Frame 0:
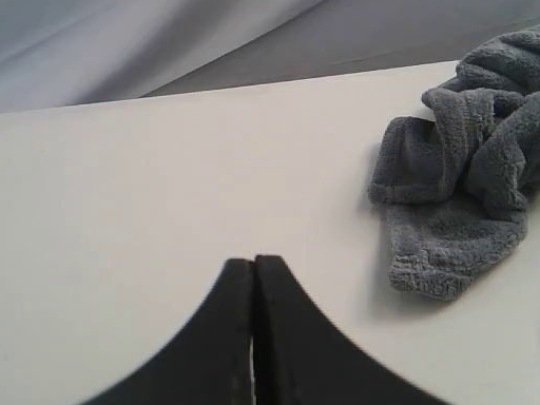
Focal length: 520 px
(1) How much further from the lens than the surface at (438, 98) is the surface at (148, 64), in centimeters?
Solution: 65.2 cm
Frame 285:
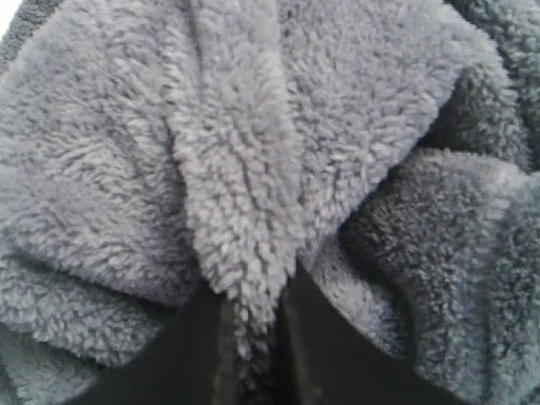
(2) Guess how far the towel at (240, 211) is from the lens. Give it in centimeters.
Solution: 10.2 cm
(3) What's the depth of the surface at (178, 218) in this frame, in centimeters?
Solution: 11.0 cm
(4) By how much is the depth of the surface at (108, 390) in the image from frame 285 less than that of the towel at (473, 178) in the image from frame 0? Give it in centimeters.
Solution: 34.8 cm
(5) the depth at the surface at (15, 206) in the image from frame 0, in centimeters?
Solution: 52.4 cm
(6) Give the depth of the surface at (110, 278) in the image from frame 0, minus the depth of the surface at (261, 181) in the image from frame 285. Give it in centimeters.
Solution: 31.7 cm
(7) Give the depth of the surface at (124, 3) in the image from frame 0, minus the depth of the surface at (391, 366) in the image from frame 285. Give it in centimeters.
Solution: 92.8 cm
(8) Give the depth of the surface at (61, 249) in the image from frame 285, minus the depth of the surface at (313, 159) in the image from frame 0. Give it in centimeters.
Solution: -41.1 cm
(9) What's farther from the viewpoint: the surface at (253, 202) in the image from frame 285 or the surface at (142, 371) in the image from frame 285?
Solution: The surface at (253, 202) in the image from frame 285
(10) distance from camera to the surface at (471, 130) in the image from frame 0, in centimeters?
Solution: 40.2 cm
